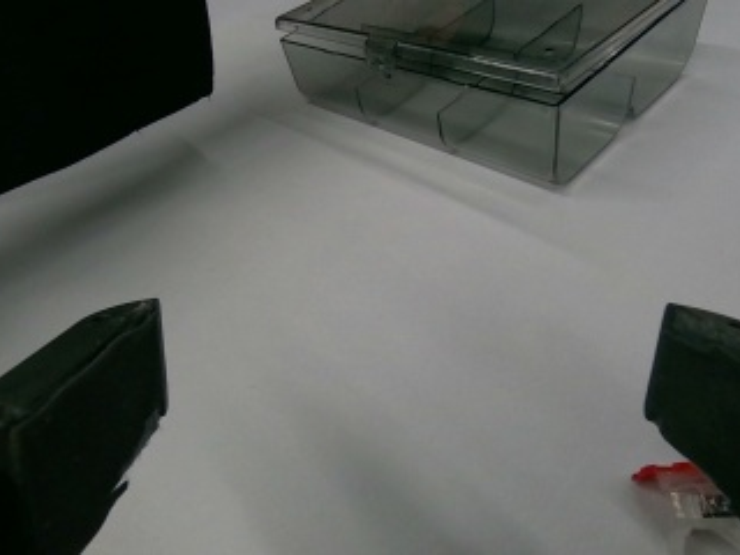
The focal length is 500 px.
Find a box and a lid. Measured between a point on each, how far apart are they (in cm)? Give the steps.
Box: pixel (507, 82), depth ≈ 19.9 cm
Lid: pixel (553, 40), depth ≈ 24.5 cm
Gap across the image ≈ 5.3 cm
Depth gap = 24.5 − 19.9 = 4.6 cm
Straight-line distance = √(gap across the image² + depth gap²) = √(5.3² + 4.6²) = 7.0 cm
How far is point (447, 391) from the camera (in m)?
0.167
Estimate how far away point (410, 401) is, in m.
0.168
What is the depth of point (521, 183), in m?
0.227
